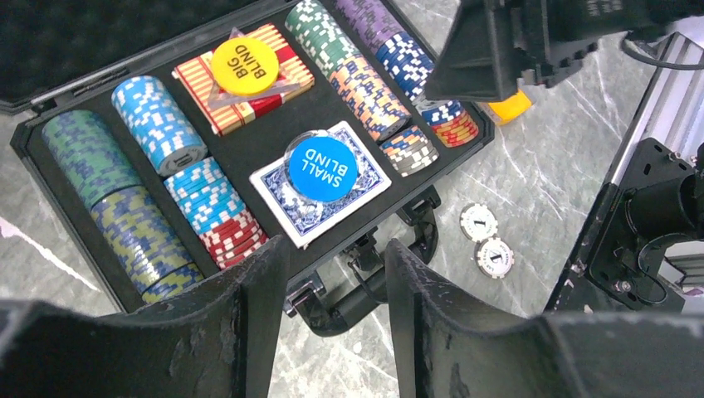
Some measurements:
> The round blue token at (321, 161) less wide than 3 cm? Yes or no?
No.
> To grasp the yellow button at (245, 61), what opening width is needed?
5.0 cm.
> What's the depth to the yellow button at (245, 61)?
27.1 cm.
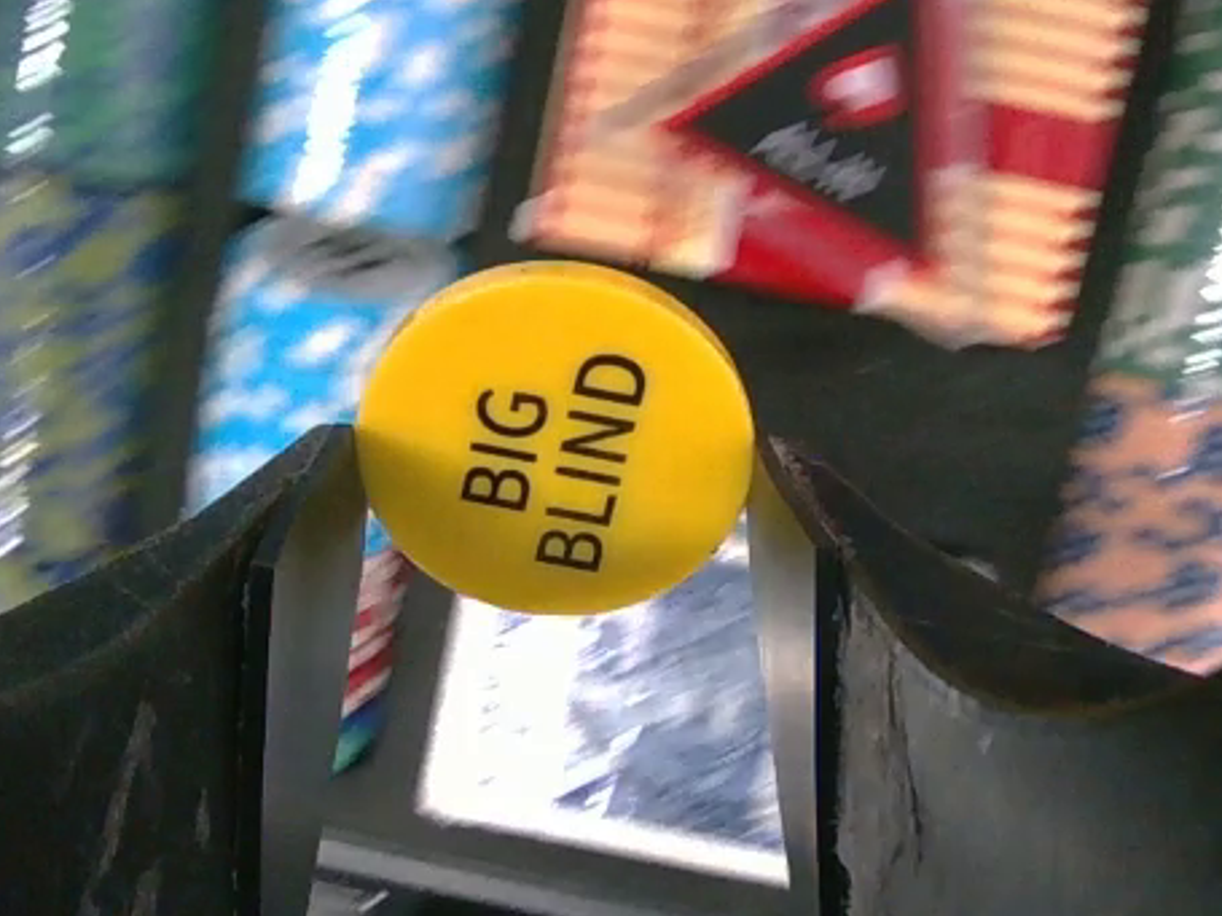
> The yellow token at (549, 417) less wide than 2 cm? Yes or no?
No.
> What's the depth to the yellow token at (549, 417)?
13.2 cm.
